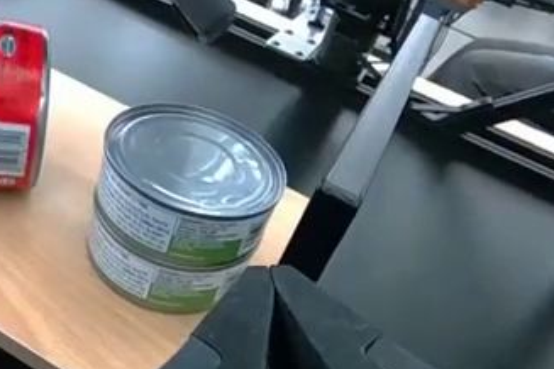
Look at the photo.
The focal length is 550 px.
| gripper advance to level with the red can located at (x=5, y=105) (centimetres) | 14.3 |
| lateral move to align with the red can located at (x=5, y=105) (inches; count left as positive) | 4.2 |
